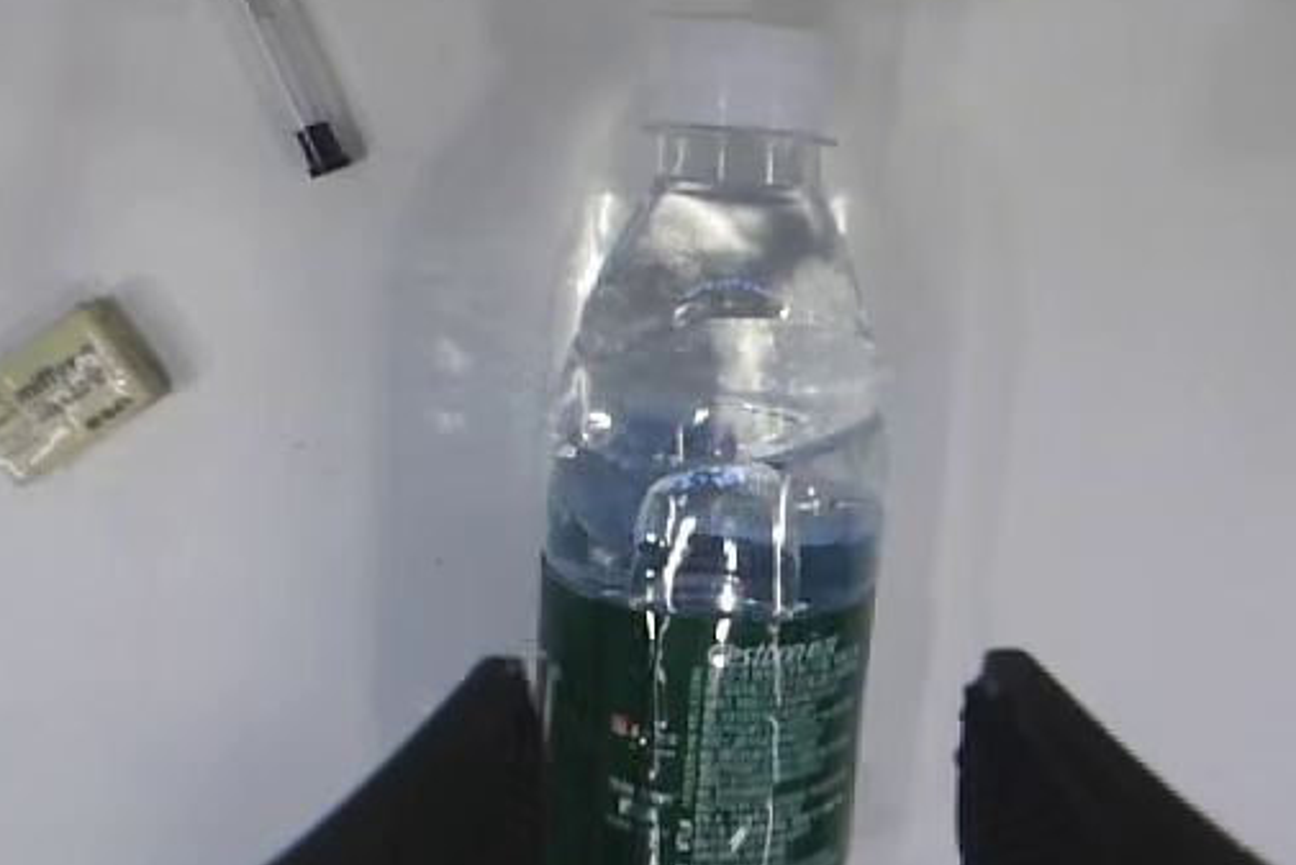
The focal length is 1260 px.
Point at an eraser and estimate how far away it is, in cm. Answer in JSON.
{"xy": [60, 388], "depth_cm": 23.7}
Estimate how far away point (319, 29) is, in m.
0.236
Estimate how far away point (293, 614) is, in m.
0.262
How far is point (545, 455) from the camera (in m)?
0.256
